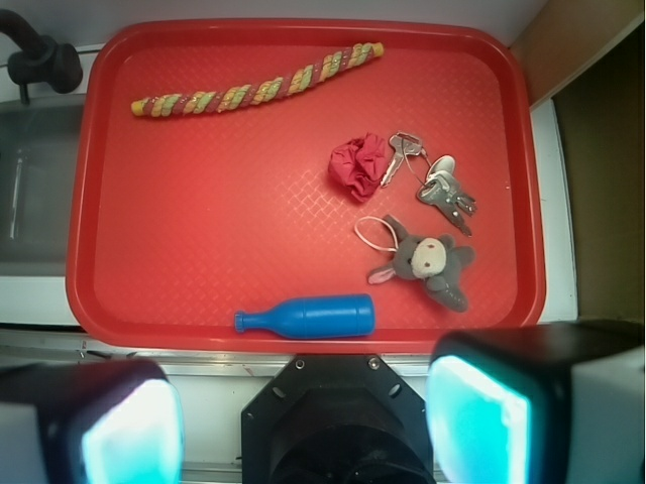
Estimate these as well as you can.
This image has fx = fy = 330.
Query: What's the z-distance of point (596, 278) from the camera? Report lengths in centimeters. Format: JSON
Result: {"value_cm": 28.3}
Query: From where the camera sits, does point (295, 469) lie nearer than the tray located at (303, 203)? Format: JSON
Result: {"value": true}
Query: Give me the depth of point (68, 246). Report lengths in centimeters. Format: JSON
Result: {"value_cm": 27.2}
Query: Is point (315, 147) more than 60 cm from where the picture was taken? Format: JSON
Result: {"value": false}
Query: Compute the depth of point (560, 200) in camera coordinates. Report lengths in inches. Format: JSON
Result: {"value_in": 12.1}
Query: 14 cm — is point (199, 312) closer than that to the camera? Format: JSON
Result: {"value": false}
